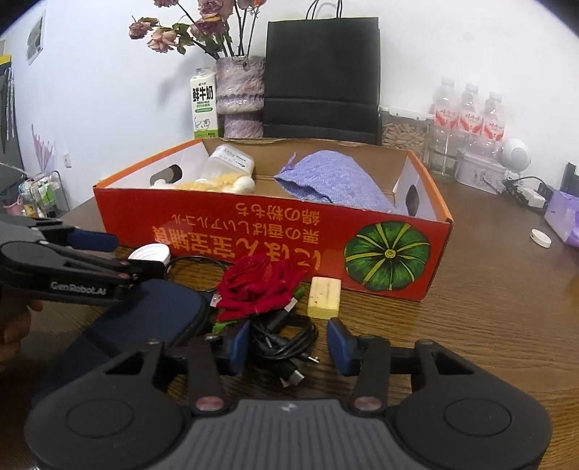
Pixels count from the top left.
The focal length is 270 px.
Q: Shove the red rose at pixel (262,280) toward the dark blue pouch: does it go right or left in this picture?
A: left
Q: Were the yellow block at pixel (324,297) and the dark blue pouch swapped, would the camera then see the dark blue pouch to the right or left of the yellow block at pixel (324,297)?
A: right
